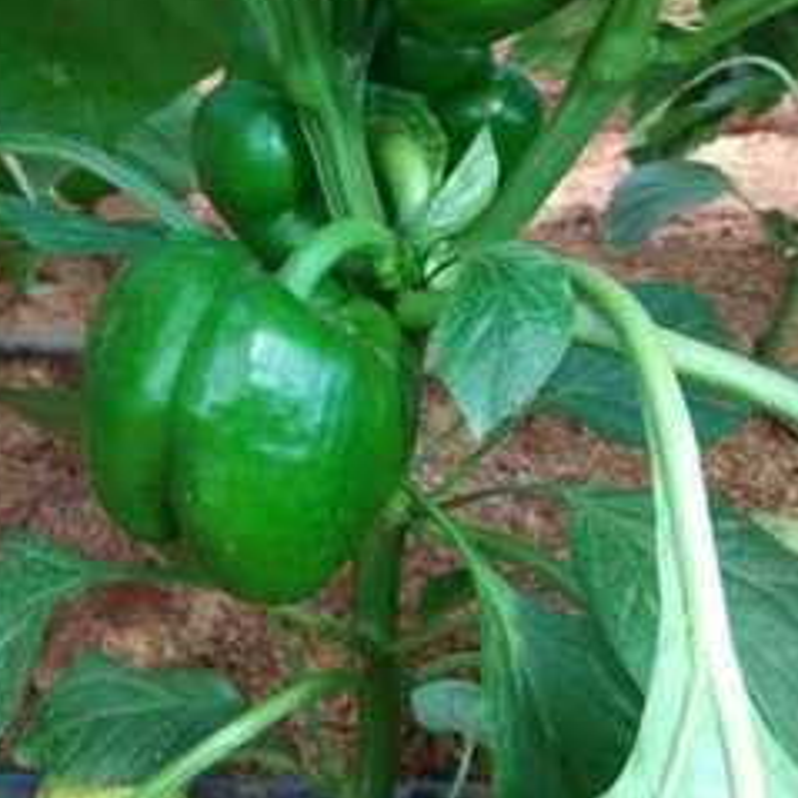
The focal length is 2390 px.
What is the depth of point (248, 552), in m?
0.551
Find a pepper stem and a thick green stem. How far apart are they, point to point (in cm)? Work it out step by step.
Pepper stem: pixel (338, 252), depth ~ 56.1 cm
Thick green stem: pixel (375, 716), depth ~ 67.6 cm
Offset across the image ~ 13.1 cm
Depth offset = 67.6 - 56.1 = 11.5 cm
Straight-line distance = sqrt(offset across the image**2 + depth offset**2) = sqrt(13.1**2 + 11.5**2) = 17.4 cm
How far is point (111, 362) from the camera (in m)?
0.565
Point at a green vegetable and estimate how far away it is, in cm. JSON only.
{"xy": [242, 419], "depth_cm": 54.3}
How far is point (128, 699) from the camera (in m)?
0.707
